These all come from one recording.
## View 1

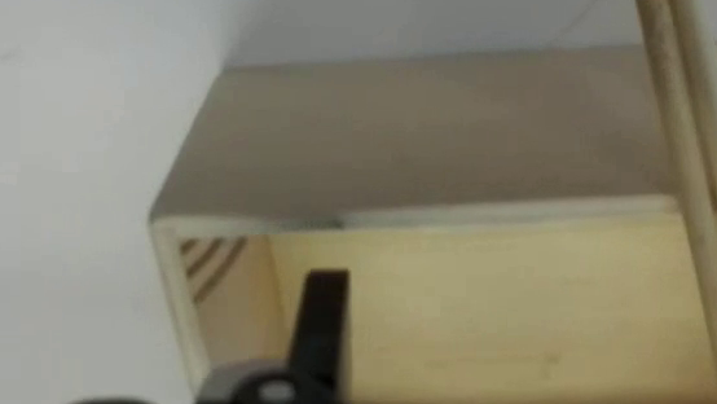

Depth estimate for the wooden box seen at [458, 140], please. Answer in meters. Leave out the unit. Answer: 0.164
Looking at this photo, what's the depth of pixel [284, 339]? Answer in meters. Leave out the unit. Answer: 0.217
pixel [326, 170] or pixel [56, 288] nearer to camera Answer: pixel [326, 170]
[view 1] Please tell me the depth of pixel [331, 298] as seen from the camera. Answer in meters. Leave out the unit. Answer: 0.147
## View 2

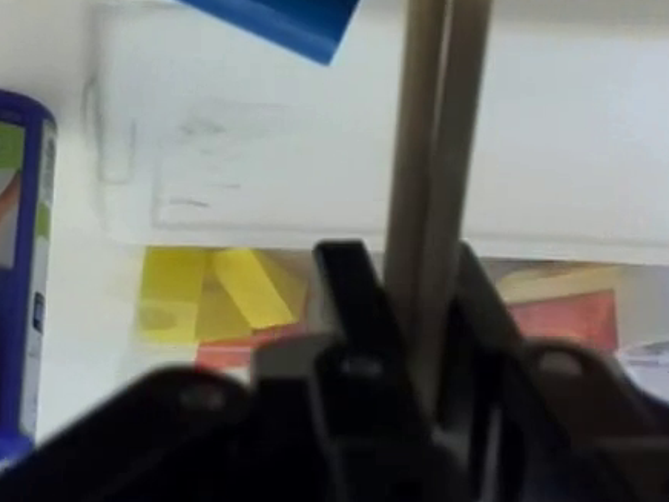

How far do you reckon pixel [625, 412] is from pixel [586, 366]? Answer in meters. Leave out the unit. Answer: 0.011
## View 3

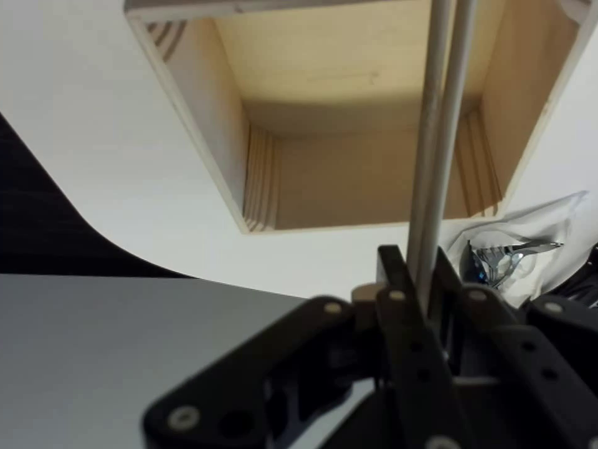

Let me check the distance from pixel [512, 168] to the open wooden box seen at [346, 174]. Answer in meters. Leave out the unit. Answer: 0.080
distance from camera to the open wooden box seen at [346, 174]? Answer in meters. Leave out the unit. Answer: 0.237
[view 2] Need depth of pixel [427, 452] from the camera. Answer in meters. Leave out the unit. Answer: 0.107
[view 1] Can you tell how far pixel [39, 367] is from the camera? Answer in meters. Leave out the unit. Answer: 0.244
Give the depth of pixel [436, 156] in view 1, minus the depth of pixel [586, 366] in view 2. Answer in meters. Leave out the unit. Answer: 0.026
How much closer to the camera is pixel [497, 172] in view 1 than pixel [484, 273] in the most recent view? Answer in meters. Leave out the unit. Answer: 0.229
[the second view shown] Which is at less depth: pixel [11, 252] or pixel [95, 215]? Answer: pixel [11, 252]
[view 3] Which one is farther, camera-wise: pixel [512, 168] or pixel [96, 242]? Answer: pixel [96, 242]
